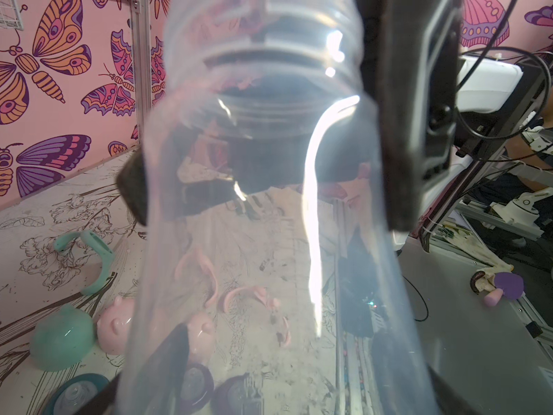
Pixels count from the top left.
**Between the point at (495, 314) and the point at (446, 238), how far is it, in cm? Just the number.**
25.3

**How much distance separates the camera from the point at (495, 314), in cm? Just the number.**
59.5

**Who's farther from the camera here, the point at (446, 238) or the point at (491, 143)?**
point at (446, 238)

**Distance of the point at (18, 164) from the lens, in cm? Just the number.**
50.6

